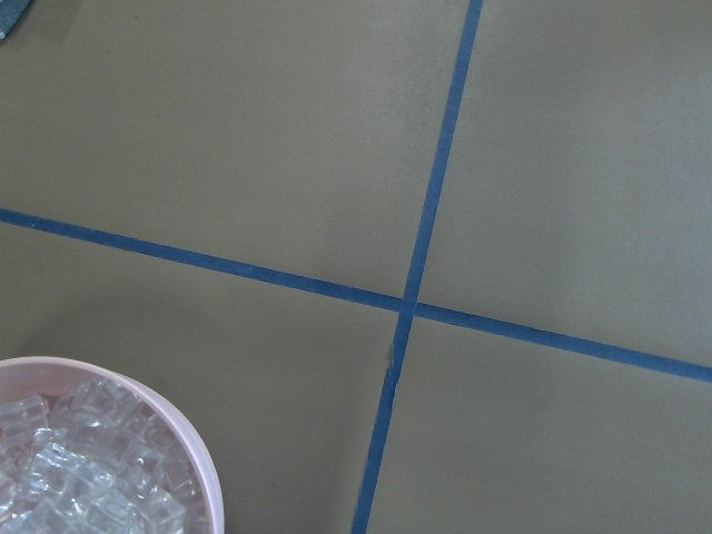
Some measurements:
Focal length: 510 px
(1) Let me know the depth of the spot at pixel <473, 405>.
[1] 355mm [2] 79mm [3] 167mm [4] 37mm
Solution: [1]
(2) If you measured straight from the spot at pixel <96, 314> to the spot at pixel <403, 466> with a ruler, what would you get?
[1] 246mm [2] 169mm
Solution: [1]
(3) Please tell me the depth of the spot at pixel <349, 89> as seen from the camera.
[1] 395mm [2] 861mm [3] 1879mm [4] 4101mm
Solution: [1]
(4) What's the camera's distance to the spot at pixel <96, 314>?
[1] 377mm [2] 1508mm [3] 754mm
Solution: [1]
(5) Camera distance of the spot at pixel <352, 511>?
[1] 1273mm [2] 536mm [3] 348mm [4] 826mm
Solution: [3]
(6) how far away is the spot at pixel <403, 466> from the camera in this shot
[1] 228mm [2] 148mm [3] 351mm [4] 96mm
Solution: [3]
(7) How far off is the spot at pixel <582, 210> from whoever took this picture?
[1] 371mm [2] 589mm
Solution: [1]
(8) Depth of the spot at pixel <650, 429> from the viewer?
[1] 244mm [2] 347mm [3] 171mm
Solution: [2]
